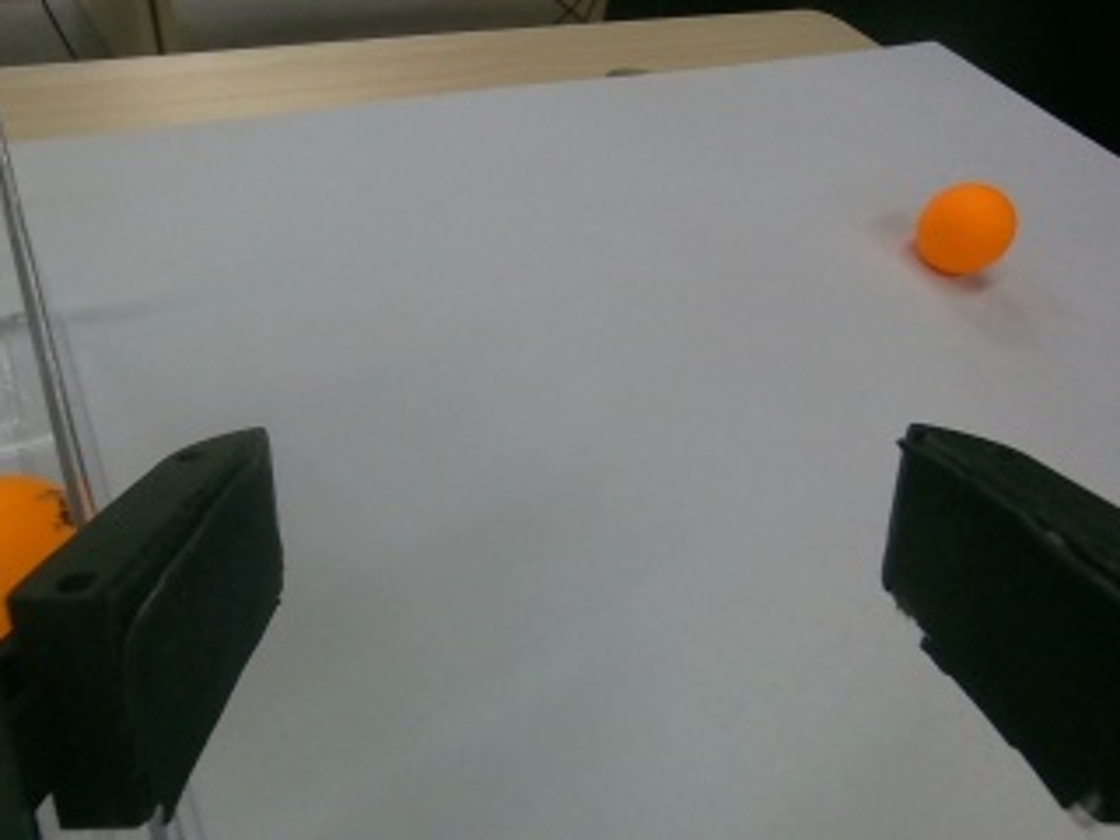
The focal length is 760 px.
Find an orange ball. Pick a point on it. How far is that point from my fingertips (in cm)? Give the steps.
Where the fingertips would meet: pixel (572, 470), depth ≈ 11.4 cm
Orange ball: pixel (967, 218), depth ≈ 33.1 cm
Forward = object depth − fingertip depth = 33.1 − 11.4 = 21.7 cm
Right of the fingertips ≈ 19.2 cm
Down from the fingertips ≈ -9.6 cm
Distance = √(forward² + right² + down²) = √(21.7² + 19.2² + (-9.6)²) = 30.5 cm
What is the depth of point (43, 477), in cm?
20.8
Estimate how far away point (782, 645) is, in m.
0.216
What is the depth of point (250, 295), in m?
0.267
